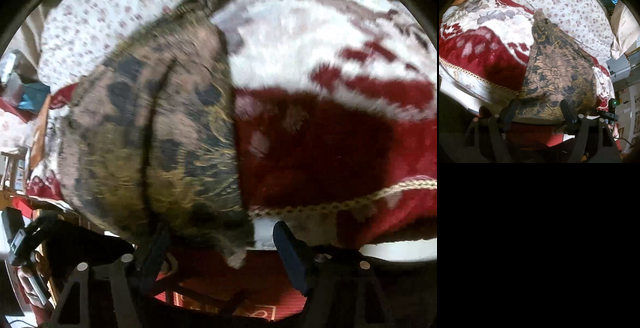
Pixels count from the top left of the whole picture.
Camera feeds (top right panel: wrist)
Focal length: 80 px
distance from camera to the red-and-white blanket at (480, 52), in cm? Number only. 10.3
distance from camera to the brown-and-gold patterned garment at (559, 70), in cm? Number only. 19.4
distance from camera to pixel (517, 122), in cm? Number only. 47.8
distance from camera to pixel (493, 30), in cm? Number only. 11.3
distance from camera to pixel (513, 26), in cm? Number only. 15.7
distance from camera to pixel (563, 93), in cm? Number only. 19.8
